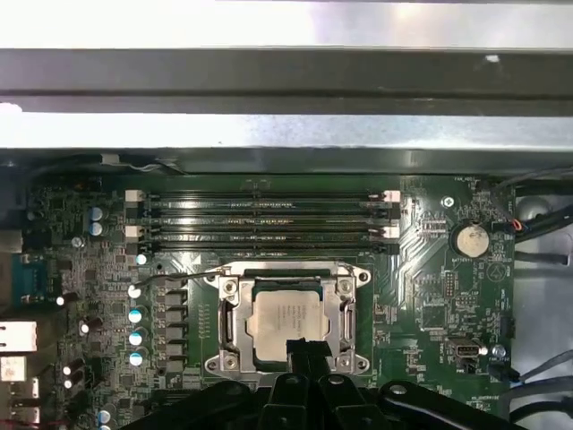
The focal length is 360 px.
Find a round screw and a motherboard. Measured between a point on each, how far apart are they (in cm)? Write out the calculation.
Round screw: at (448, 201), depth ≈ 22.1 cm
Motherboard: at (177, 282), depth ≈ 21.6 cm
Offset in the image plane ≈ 17.5 cm
Depth offset = 22.1 − 21.6 = 0.5 cm
Distance = √(offset in the image plane² + depth offset²) = √(17.5² + 0.5²) = 17.5 cm
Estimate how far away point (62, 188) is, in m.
0.22
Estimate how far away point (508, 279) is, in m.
0.22
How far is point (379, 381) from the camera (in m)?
0.23
